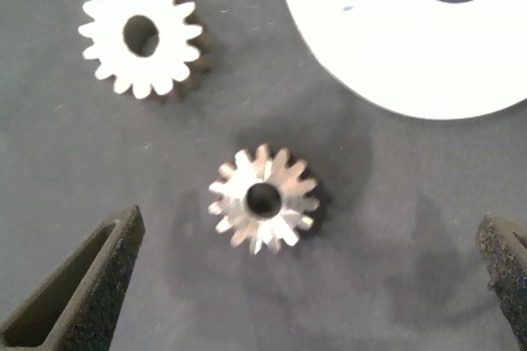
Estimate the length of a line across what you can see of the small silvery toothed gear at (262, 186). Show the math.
Real size ~ 3.9 cm
Edges: (260, 146), (266, 246)
Apparent size = sqrt((266 - 260)**2 + (246 - 146)**2) = 100 px
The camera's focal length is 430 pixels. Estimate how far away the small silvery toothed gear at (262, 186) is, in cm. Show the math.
Distance = focal length * real size / apparent size = 430 * 3.9 / 100 = 16.8 cm
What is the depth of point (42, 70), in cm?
18.0
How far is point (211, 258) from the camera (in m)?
0.200
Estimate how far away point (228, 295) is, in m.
0.205
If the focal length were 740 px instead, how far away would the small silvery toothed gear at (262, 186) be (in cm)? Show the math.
Distance = focal length * real size / apparent size = 740 * 3.9 / 100 = 28.9 cm
